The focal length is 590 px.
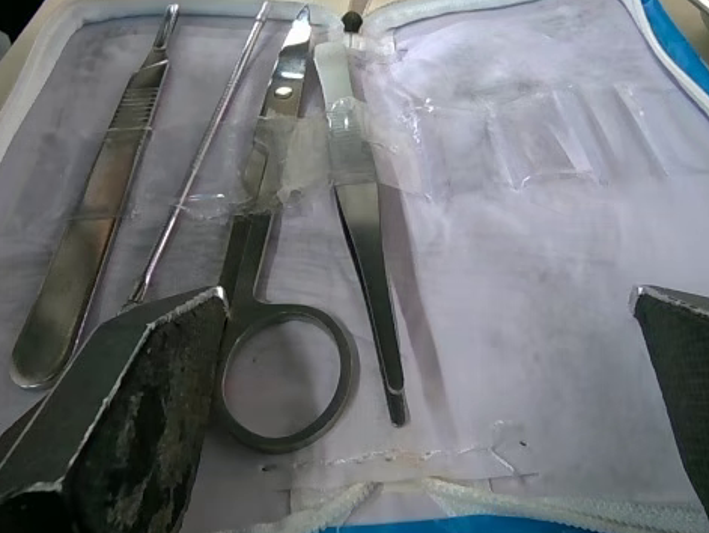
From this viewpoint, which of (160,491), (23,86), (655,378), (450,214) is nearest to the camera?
(160,491)

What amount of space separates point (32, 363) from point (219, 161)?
56mm

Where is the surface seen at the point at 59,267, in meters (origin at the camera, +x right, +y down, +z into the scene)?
(-0.056, 0.000, 0.112)

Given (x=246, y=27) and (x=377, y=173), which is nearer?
(x=377, y=173)

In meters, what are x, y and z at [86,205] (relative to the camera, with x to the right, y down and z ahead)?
(-0.056, -0.013, 0.124)

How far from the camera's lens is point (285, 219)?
0.384 feet

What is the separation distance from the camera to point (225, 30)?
0.17 metres

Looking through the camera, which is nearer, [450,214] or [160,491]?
[160,491]

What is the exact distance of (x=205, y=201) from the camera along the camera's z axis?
122 millimetres

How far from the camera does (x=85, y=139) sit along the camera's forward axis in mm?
139

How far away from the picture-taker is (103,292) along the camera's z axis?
10.9 centimetres

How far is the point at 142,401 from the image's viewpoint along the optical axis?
67 millimetres

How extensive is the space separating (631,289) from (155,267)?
0.285 ft

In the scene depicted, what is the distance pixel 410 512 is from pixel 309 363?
0.094 ft

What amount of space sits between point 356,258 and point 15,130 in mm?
93

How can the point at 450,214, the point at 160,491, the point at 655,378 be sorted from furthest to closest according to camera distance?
the point at 450,214 → the point at 655,378 → the point at 160,491

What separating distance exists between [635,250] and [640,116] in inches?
1.70

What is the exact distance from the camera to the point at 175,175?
0.13m

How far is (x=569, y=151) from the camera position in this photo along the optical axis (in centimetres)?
12.6

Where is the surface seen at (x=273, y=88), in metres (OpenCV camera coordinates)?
(-0.020, -0.045, 0.147)

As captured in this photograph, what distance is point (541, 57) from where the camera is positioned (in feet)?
0.51

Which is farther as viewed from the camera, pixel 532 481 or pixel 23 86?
pixel 23 86

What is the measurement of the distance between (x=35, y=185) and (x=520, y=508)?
11.6cm
